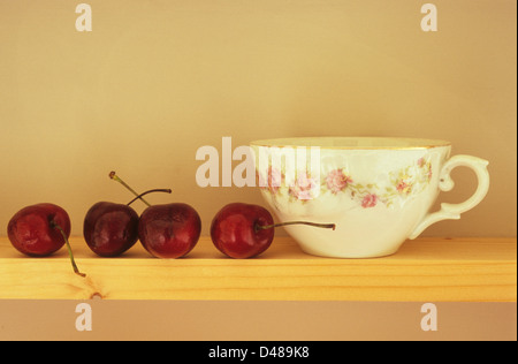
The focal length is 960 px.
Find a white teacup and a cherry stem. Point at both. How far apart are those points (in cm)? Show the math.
White teacup: at (362, 190), depth ≈ 41.5 cm
Cherry stem: at (296, 222), depth ≈ 42.6 cm
Difference across the image ≈ 3.2 cm
Depth difference = 42.6 - 41.5 = 1.1 cm
Straight-line distance = sqrt(difference across the image^2 + depth difference^2) = sqrt(3.2^2 + 1.1^2) = 3.4 cm
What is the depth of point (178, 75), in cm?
48.2
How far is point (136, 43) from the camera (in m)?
0.481
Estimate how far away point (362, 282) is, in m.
0.420
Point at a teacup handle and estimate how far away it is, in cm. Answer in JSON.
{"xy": [449, 186], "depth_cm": 43.0}
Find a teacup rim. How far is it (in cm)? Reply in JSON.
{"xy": [365, 138], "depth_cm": 47.4}
